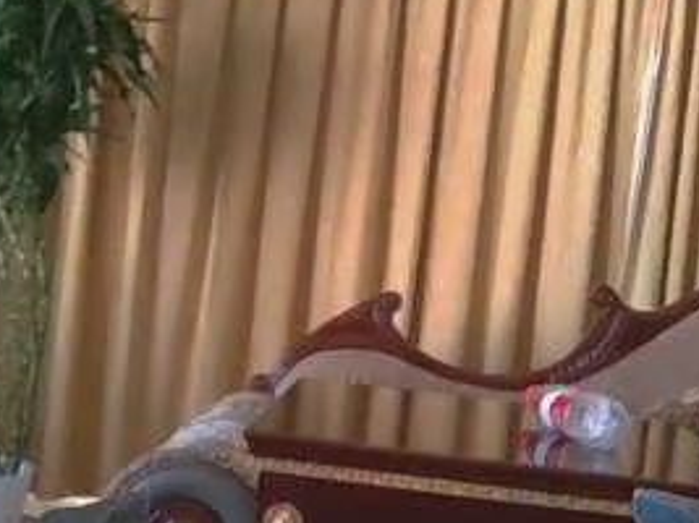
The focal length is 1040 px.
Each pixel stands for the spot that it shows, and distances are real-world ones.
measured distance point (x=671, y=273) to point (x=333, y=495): 2.3 m
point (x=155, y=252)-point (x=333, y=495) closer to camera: Point (x=333, y=495)
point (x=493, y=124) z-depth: 3.3 m
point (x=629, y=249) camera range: 3.2 m
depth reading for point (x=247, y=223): 3.3 m
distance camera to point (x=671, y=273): 3.2 m
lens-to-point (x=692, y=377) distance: 2.6 m
